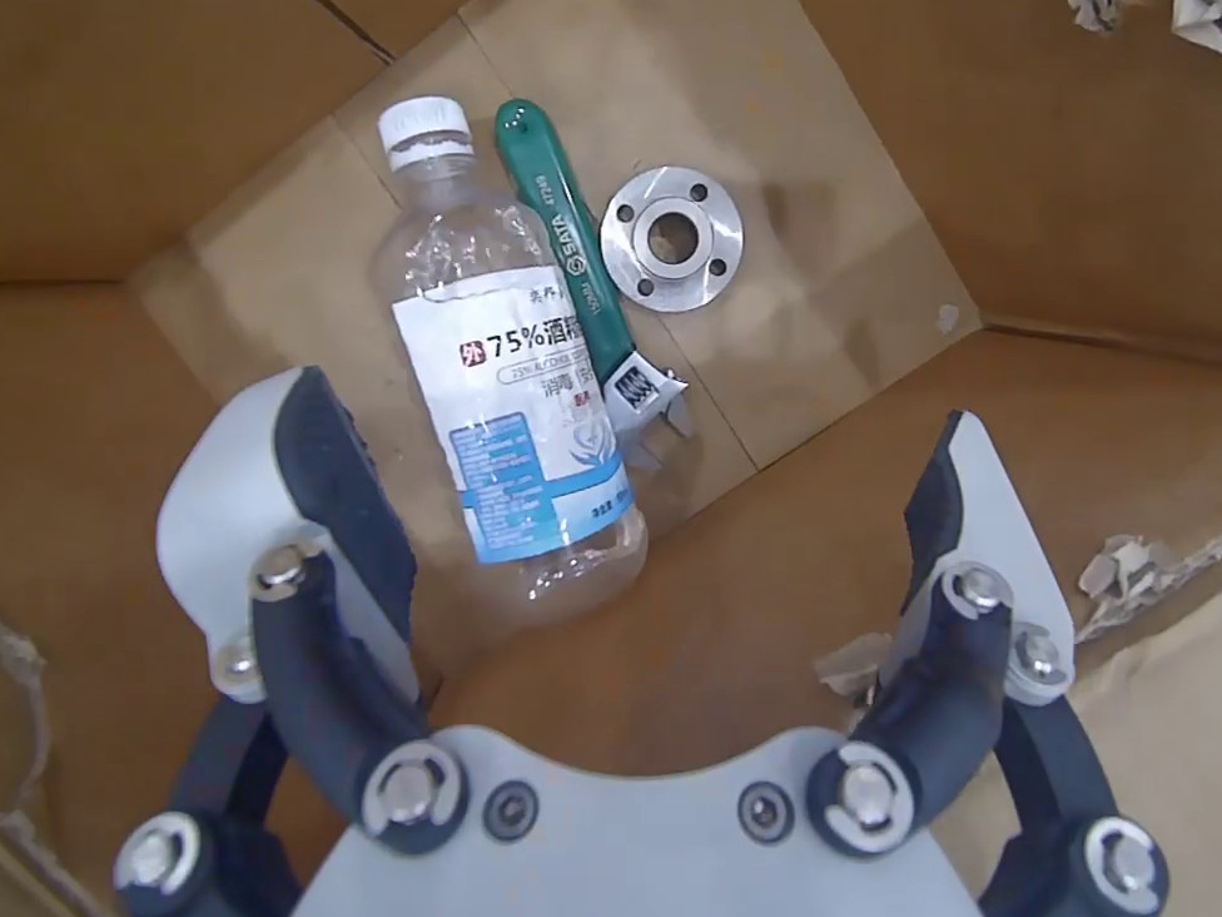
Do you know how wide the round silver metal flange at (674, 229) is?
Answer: roughly 5.9 cm
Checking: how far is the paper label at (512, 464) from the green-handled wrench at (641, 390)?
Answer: roughly 7.2 cm
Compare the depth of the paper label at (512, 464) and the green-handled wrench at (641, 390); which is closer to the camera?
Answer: the paper label
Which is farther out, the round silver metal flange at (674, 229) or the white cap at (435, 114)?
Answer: the round silver metal flange
